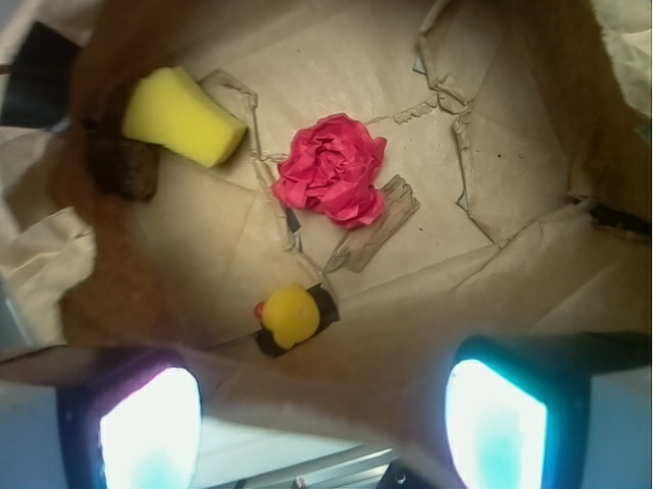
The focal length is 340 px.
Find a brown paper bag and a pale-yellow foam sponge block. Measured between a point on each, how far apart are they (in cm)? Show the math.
Brown paper bag: at (489, 152), depth ≈ 18.7 cm
Pale-yellow foam sponge block: at (183, 116), depth ≈ 16.9 cm
Offset in the image plane ≈ 16.7 cm
Depth offset = 18.7 - 16.9 = 1.8 cm
Straight-line distance = sqrt(offset in the image plane^2 + depth offset^2) = sqrt(16.7^2 + 1.8^2) = 16.8 cm
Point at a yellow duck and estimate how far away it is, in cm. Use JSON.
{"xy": [292, 315], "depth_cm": 19.2}
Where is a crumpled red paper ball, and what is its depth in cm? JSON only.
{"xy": [335, 169], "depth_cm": 16.2}
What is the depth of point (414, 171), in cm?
19.5
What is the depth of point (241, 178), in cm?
20.2
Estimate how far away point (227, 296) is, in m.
0.211
